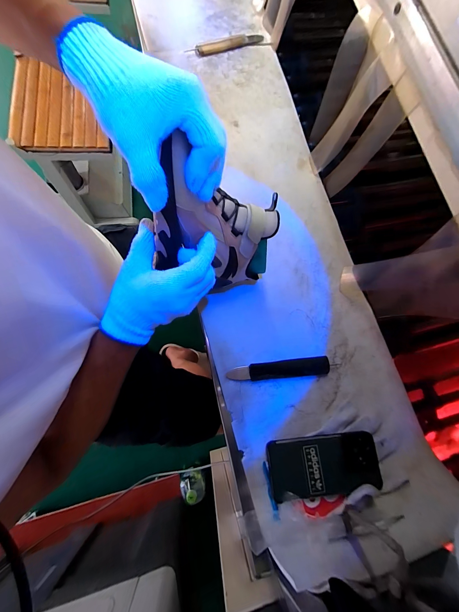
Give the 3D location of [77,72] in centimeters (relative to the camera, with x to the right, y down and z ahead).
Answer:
(-12.9, -19.9, 21.9)

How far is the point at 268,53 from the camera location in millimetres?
590

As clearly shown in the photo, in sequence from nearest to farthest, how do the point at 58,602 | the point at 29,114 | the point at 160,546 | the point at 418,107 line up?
the point at 418,107
the point at 58,602
the point at 160,546
the point at 29,114

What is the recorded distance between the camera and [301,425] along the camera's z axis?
40.4cm

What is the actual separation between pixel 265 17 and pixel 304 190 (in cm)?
48.1

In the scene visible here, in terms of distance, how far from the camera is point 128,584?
516mm

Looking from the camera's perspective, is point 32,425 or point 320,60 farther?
point 320,60

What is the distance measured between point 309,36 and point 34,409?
1.029m

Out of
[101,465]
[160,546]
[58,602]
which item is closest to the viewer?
[58,602]

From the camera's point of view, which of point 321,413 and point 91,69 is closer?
point 91,69

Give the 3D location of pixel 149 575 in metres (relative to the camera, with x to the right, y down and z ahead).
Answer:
(-0.163, 0.553, 0.527)

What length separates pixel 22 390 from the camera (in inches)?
9.11

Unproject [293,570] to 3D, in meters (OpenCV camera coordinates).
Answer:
(0.075, 0.307, 0.299)

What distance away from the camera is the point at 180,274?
292mm

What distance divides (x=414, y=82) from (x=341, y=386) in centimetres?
42.3

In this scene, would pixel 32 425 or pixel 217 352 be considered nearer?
pixel 32 425

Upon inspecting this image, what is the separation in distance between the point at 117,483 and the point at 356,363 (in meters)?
0.941

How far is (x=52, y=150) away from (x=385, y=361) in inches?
40.32

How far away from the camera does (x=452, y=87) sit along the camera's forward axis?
0.908 feet

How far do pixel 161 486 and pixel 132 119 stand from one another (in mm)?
1039

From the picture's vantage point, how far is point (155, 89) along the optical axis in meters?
0.216

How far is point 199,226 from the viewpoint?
0.315m

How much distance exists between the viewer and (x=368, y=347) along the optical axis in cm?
44.6
